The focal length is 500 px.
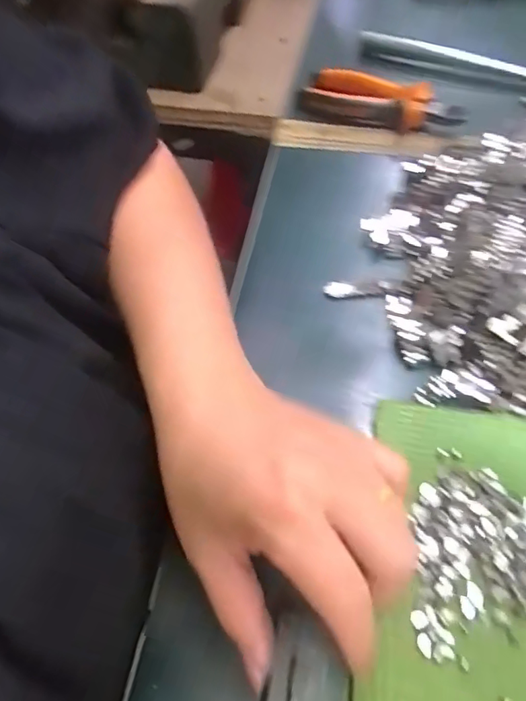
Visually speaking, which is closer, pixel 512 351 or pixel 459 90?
pixel 512 351

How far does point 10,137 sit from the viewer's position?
0.22 metres

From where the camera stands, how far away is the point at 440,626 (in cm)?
21.8

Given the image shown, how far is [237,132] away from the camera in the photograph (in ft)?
1.65

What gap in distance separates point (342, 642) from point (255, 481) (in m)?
0.06

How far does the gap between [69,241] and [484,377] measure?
235 mm

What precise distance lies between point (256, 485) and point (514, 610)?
14.1 cm

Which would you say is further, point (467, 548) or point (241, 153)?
point (241, 153)

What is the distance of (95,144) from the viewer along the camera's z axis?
263 mm

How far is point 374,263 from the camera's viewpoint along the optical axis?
0.35 m

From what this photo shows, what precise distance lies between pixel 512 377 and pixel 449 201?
0.15 meters

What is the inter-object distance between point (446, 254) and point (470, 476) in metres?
0.14

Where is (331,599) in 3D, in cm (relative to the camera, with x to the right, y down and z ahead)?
(2.5, 8.6, 17.4)

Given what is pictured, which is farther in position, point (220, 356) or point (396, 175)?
point (396, 175)

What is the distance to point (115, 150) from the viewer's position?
27.6 cm

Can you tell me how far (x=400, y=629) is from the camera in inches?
8.65

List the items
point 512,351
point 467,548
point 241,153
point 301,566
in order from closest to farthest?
1. point 301,566
2. point 467,548
3. point 512,351
4. point 241,153

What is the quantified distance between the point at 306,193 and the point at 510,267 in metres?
0.17

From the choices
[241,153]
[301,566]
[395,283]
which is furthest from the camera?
[241,153]

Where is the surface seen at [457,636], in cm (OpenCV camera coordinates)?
(8.6, 12.5, 21.6)

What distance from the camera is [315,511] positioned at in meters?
0.18

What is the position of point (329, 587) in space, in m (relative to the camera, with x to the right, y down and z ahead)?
(0.023, 0.081, 0.173)

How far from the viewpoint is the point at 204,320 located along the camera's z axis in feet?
0.86
